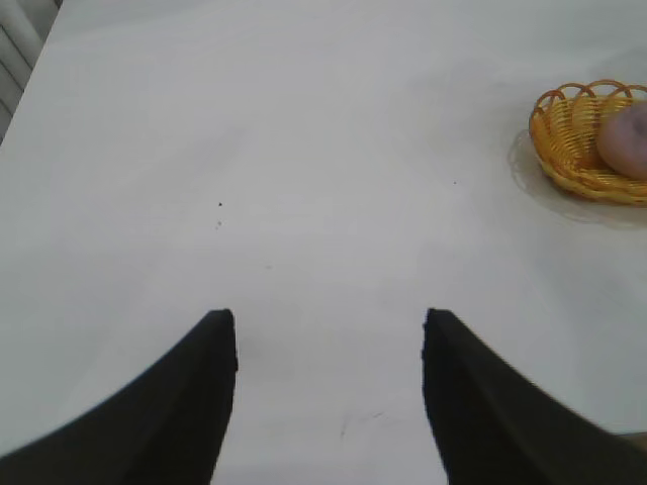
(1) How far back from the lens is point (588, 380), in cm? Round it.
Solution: 33 centimetres
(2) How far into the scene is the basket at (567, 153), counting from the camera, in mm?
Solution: 444 millimetres
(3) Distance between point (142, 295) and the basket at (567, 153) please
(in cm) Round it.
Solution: 36 centimetres
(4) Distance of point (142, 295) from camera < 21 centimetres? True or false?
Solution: false
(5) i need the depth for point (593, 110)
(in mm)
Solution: 444 millimetres
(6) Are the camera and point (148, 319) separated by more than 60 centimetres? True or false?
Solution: false
